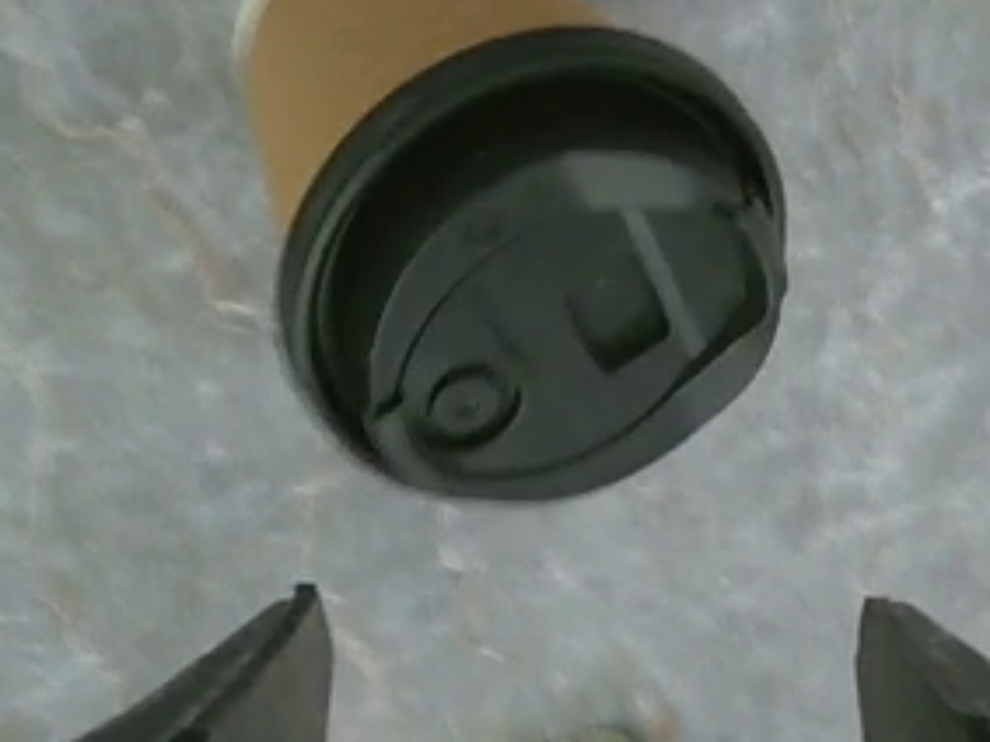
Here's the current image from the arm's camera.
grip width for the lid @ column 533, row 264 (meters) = 0.084
